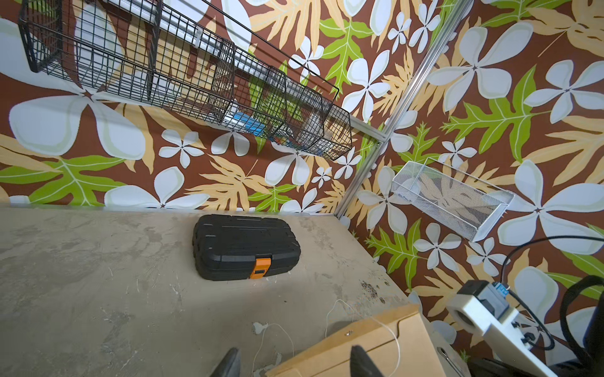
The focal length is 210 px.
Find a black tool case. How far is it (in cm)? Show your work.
Pixel: (233, 241)
Opposite edges: (193, 247), (299, 247)
Size in the image = 299 - 193 = 106 px
Physical size ≈ 23.4 cm
Distance = focal length * physical size / size in the image = 210 * 23.4 / 106 = 46.4 cm
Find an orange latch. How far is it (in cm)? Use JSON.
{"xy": [263, 262], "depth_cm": 44.6}
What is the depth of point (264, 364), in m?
0.35
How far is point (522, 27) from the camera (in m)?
0.58
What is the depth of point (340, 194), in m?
0.93
